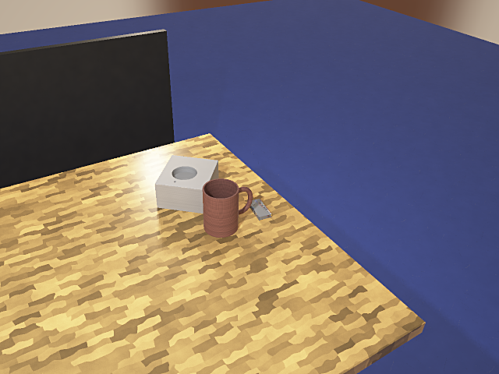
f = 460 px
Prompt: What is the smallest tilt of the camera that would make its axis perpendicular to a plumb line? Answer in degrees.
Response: 35 degrees

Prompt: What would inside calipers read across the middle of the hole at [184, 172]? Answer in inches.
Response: 2.1 inches

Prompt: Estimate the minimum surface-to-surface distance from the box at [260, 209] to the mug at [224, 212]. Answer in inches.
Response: 1.0 inches

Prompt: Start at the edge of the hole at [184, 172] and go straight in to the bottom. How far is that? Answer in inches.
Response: 0.6 inches

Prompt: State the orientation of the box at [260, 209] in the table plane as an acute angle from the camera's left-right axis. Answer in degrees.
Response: 66 degrees

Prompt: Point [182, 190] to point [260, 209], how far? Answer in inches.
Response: 6.7 inches

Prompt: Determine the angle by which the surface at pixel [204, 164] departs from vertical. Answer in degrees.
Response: 90 degrees

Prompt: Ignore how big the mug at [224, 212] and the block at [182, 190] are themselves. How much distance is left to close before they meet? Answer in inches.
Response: 0.6 inches

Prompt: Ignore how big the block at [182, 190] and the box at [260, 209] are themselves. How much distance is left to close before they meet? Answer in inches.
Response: 3.2 inches

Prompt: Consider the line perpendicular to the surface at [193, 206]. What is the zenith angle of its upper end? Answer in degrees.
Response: 90 degrees

